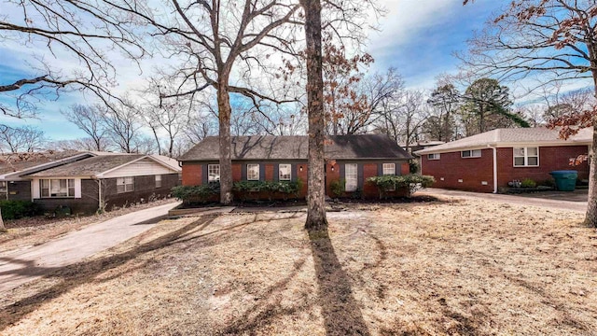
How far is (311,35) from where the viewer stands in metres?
6.36

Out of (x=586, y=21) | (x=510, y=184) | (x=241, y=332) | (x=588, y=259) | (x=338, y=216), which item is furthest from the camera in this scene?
(x=510, y=184)

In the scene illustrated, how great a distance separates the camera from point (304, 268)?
4.09 meters

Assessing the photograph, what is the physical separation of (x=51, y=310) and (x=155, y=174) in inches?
759

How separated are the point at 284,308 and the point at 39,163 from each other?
24.1 metres

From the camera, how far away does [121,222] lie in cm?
1015

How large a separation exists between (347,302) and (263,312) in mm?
1080

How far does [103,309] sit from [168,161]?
2327cm

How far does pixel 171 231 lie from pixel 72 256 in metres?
2.28

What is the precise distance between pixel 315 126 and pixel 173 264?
15.1 feet

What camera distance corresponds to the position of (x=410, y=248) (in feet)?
16.0

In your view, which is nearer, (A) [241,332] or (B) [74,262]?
(A) [241,332]

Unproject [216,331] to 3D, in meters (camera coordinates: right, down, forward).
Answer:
(-0.89, 1.79, 2.50)

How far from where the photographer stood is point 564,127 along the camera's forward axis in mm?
5633

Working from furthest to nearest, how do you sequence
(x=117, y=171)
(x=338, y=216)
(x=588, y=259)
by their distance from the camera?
(x=117, y=171)
(x=338, y=216)
(x=588, y=259)

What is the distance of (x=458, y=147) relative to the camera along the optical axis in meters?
15.5

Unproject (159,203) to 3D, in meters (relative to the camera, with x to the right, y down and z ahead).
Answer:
(-10.22, 2.63, 16.73)

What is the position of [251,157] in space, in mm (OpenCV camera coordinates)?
(-2779, -633, 13469)

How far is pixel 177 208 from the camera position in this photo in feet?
37.8

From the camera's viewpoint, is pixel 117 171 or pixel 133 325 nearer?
pixel 133 325

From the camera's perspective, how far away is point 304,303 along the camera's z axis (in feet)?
9.73

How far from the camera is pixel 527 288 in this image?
3152 mm

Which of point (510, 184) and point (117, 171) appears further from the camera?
point (117, 171)
